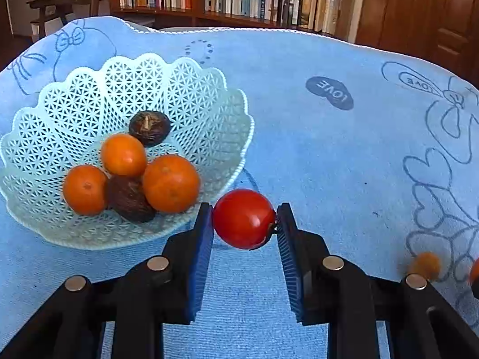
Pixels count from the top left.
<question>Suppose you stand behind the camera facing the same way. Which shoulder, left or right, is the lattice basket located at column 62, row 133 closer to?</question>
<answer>Left</answer>
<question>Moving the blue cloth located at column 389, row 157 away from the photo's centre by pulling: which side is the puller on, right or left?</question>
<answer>Right</answer>
